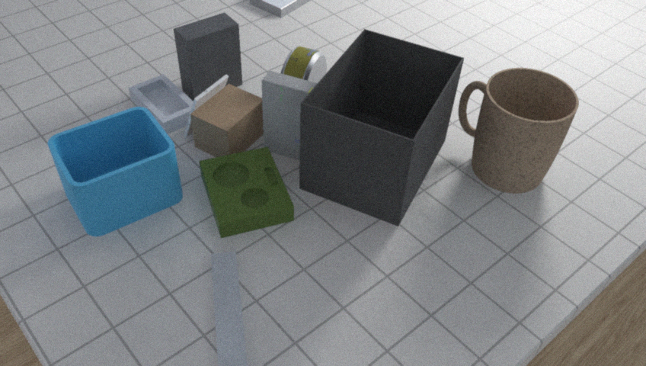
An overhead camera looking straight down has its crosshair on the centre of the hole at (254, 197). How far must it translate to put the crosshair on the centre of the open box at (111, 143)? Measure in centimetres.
Roughly 15 cm

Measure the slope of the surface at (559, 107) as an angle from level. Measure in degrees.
Roughly 89°

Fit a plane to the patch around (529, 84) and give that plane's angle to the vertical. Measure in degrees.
Roughly 1°

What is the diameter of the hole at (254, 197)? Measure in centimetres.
Roughly 3 cm

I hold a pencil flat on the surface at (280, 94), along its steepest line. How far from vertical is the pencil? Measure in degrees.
Roughly 0°

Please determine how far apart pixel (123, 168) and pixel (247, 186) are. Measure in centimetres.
Roughly 13 cm

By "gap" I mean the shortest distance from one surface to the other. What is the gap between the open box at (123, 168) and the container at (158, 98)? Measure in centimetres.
Roughly 4 cm

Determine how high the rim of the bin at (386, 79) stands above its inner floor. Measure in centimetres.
Roughly 12 cm

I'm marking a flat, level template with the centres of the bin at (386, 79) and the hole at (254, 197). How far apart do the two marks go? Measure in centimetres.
Roughly 16 cm

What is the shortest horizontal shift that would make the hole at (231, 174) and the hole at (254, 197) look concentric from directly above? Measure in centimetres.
Roughly 4 cm

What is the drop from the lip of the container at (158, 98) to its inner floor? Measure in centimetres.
Roughly 1 cm

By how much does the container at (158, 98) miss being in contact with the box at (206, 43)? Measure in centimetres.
Roughly 1 cm

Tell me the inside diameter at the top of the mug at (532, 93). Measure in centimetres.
Roughly 9 cm

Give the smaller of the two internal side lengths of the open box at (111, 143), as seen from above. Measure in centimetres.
Roughly 8 cm

